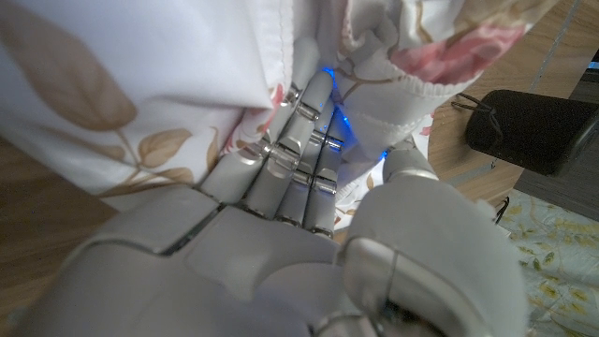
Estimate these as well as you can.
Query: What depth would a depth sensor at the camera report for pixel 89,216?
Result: 4.7 inches
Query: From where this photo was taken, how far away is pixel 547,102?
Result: 9.7 inches
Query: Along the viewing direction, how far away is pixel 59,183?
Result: 4.2 inches
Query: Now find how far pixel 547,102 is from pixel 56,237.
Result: 18.2 inches
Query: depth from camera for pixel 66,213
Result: 4.5 inches
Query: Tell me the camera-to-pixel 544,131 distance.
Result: 9.5 inches
